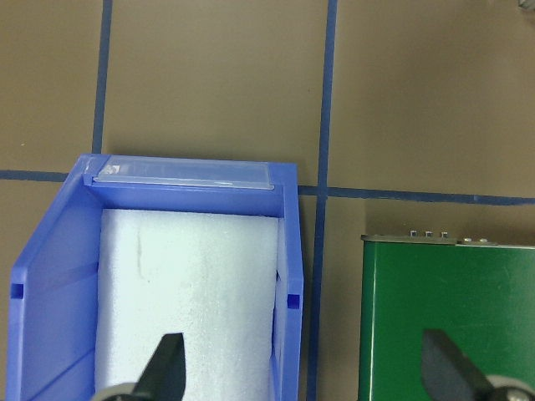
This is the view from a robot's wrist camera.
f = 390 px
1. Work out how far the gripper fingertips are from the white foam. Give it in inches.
9.2in
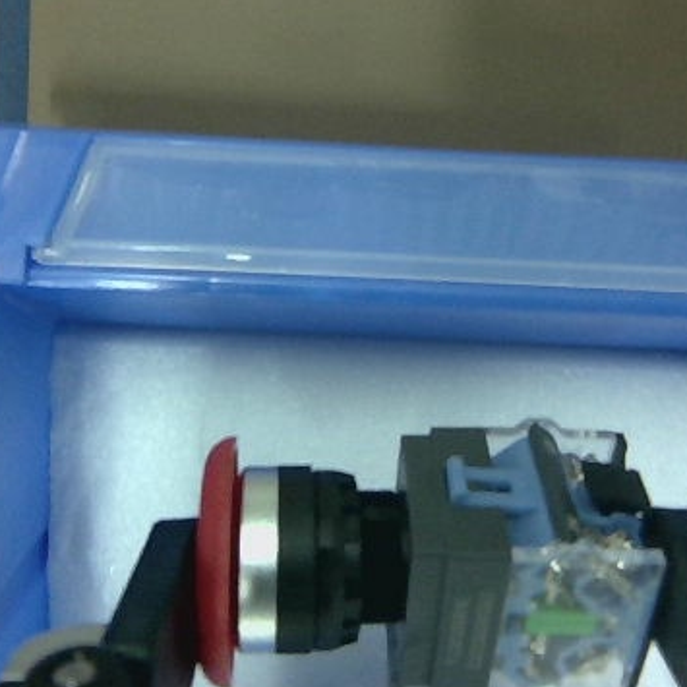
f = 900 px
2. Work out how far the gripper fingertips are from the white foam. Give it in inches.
4.2in
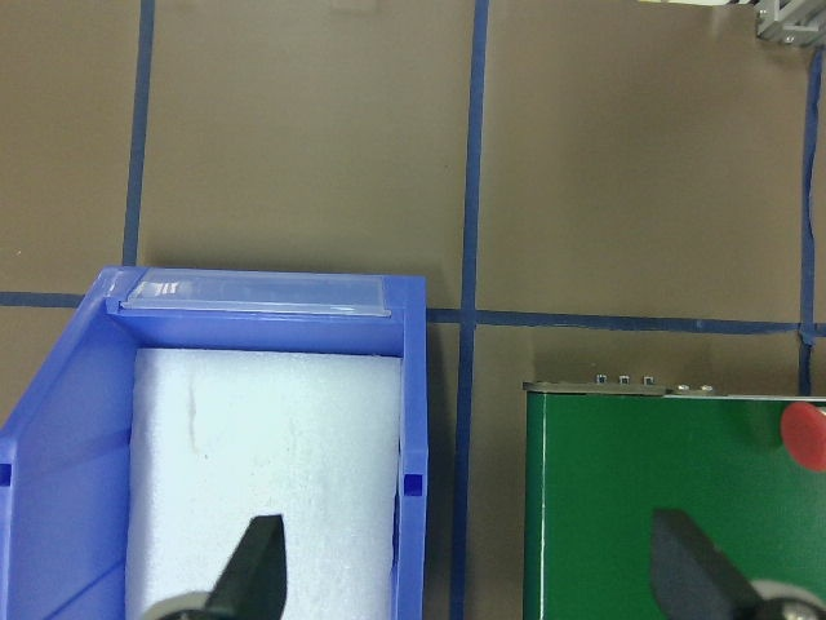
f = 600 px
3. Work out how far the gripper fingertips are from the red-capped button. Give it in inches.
11.4in
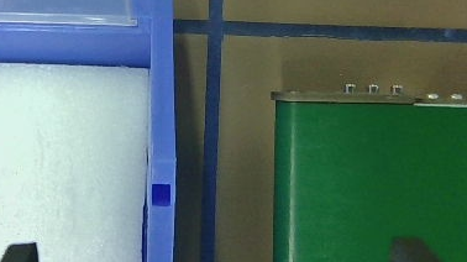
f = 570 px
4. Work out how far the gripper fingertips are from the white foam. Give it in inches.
9.4in
